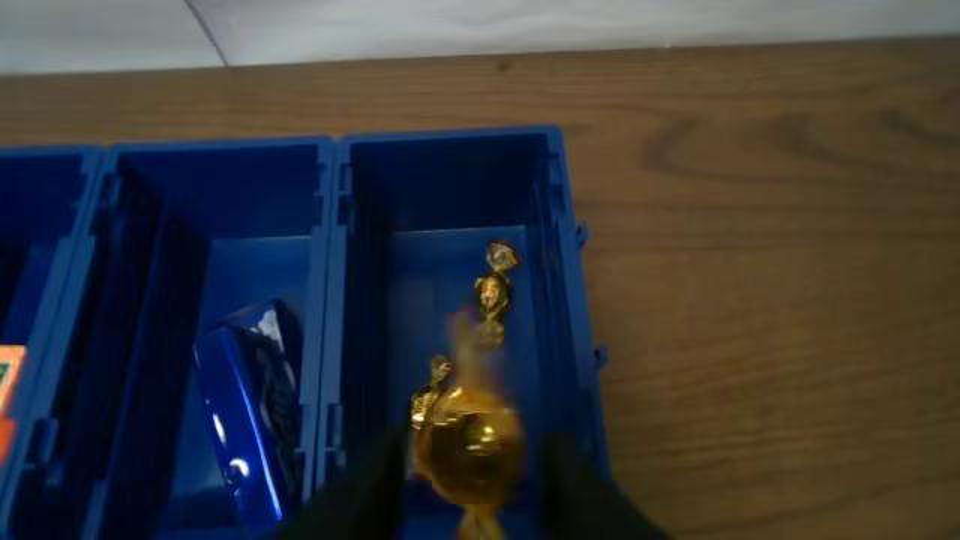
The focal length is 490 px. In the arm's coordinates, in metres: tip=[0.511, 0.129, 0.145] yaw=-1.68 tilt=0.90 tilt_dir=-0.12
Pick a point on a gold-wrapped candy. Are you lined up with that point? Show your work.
Gold-wrapped candy: pixel (468, 435)
Where the gripper would land if lowered straight down: (478, 425)
Gap right in the image: about -0.002 m
Gap up in the image: about -0.003 m
Image right, in the arm's axes = (cos(yaw), sin(yaw)) = (cos(-1.68), sin(-1.68)) = (-0.109, -0.994)
Image up, in the arm's axes = (-sin(yaw), cos(yaw)) = (0.994, -0.109)
Move = gap right * image right + gap up * image up = -0.002 * (-0.109, -0.994) + (-0.003) * (0.994, -0.109) = (-0.003, 0.002) m
Target = tip + move = (0.511, 0.129) + (-0.003, 0.002) = (0.508, 0.131) m
Length of the move = sqrt((-0.003)^2 + 0.002^2) = 0.004 m
Lined up (within 0.02 m)? 0.004 < 0.02, so yes
